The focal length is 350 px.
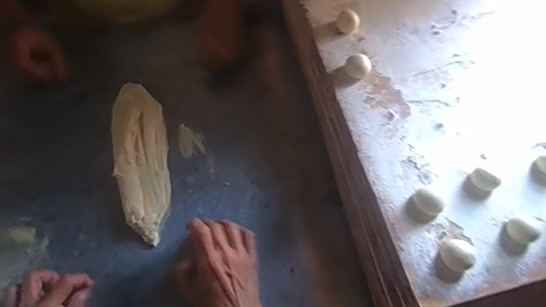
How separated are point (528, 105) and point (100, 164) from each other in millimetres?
626

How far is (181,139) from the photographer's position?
549 millimetres

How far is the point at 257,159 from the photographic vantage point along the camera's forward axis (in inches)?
21.25

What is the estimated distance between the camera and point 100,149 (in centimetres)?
55.3

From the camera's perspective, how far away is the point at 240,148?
0.549 m

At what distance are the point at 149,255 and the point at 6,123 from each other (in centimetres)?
33.5

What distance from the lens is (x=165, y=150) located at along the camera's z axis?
0.538 metres

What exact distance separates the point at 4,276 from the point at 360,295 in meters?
0.470

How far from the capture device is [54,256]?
0.475 metres

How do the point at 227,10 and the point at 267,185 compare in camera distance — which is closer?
the point at 267,185

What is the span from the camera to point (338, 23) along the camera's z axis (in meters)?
0.519

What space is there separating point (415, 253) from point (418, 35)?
32.7cm

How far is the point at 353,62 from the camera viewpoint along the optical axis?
481mm

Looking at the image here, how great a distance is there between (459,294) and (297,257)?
7.83 inches

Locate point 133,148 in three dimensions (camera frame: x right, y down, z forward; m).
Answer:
(-0.210, -0.008, 0.523)

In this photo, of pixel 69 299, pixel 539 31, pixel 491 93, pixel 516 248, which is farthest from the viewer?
pixel 539 31

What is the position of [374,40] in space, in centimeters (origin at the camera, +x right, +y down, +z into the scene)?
(15.1, -16.8, 51.8)

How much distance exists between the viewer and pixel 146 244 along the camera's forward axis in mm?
477

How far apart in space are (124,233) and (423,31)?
0.530 metres

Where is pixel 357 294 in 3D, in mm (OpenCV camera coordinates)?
(109, 182, 448)

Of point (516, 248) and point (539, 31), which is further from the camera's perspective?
point (539, 31)

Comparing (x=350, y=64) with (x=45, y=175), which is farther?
(x=45, y=175)

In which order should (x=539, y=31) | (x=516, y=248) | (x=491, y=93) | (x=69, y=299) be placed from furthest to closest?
1. (x=539, y=31)
2. (x=491, y=93)
3. (x=69, y=299)
4. (x=516, y=248)
